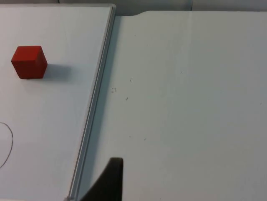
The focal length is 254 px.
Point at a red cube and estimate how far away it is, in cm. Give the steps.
Location: (28, 62)
Edges: (11, 62), (46, 61)
Size in the image = √((46 − 11)² + (62 − 61)²) = 35 px
Actual size ≈ 7.1 cm
Depth = focal length × actual size ÷ size in the image = 254 × 7.1 ÷ 35 = 51.5 cm
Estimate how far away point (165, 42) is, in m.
0.63
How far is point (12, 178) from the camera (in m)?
0.41
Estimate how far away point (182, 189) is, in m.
0.39
